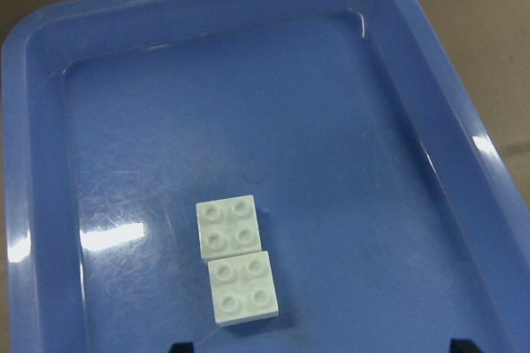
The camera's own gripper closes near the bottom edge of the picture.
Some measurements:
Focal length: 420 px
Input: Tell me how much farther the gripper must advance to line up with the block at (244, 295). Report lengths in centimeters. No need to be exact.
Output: 5 cm
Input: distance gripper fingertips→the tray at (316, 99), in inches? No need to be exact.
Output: 7 in
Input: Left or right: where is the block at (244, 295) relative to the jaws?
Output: Left
